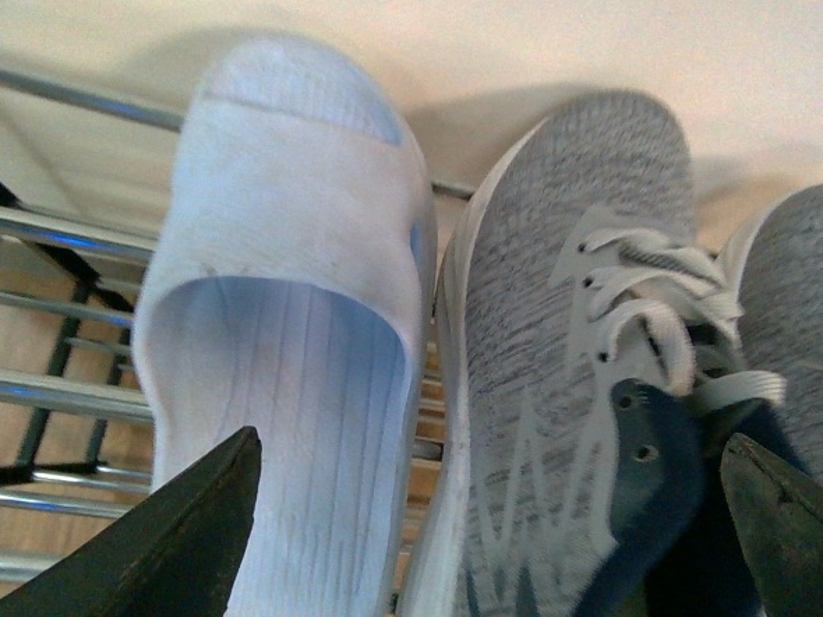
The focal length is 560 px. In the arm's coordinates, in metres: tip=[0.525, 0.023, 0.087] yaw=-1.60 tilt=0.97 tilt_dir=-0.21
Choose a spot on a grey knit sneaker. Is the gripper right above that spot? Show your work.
Grey knit sneaker: pixel (811, 264)
Going straight down, the gripper lands at: (391, 505)
Gap right in the picture ≈ 0.171 m
Gap up in the picture ≈ 0.104 m
Picture right, in the arm's axes = (cos(yaw), sin(yaw)) = (cos(-1.60), sin(-1.60)) = (-0.029, -1.000)
Picture up, in the arm's axes = (-sin(yaw), cos(yaw)) = (1.000, -0.029)
Move = gap right × picture right + gap up × picture up = 0.171 × (-0.029, -1.000) + 0.104 × (1.000, -0.029) = (0.099, -0.174) m
Target = tip + move = (0.525, 0.023) + (0.099, -0.174) = (0.624, -0.151) m
Distance to move = √(0.099² + (-0.174)²) = 0.200 m
Lined up (within 0.02 m)? 0.200 ≥ 0.02, so no
